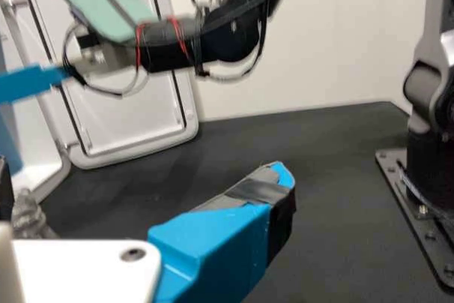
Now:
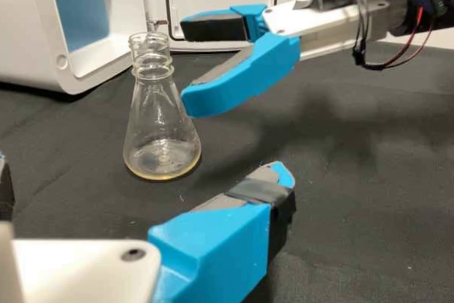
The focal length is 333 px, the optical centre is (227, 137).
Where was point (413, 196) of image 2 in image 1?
[310, 279]
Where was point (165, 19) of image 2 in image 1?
[76, 141]
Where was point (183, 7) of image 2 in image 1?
[92, 126]
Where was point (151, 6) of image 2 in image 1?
[59, 132]
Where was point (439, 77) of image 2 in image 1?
[335, 135]
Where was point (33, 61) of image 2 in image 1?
out of view
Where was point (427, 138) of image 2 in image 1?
[324, 205]
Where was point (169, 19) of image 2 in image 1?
[80, 140]
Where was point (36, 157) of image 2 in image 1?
out of view
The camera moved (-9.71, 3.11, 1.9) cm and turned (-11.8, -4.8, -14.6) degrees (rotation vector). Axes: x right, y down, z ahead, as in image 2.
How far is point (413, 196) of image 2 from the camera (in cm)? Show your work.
Same point in image 1: (310, 279)
Lens distortion: small
Corrected for the turn = (310, 279) rotated by (11.8, 4.8, 14.6) degrees = (305, 225)
Disparity in x = 305 − 413 = -108 px
Pixels from centre = 305 − 227 = 78 px
Depth = (focal length × move right − pixels from centre × move ahead) / disparity = (333 × (-9.71) − 78 × 1.9) / (-108) = (-3233.43 − 148.2) / (-108) = -3381.63 / (-108) = 31.3 cm
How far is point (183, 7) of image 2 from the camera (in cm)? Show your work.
Same point in image 1: (92, 126)
Lens distortion: small
Corrected for the turn = (92, 126) rotated by (11.8, 4.8, 14.6) degrees = (135, 27)
Disparity in x = 135 − 183 = -48 px
Pixels from centre = 135 − 227 = -92 px
Depth = (focal length × move right − pixels from centre × move ahead) / disparity = (333 × (-9.71) − (-92) × 1.9) / (-48) = (-3233.43 − (-174.8)) / (-48) = -3058.63 / (-48) = 63.7 cm
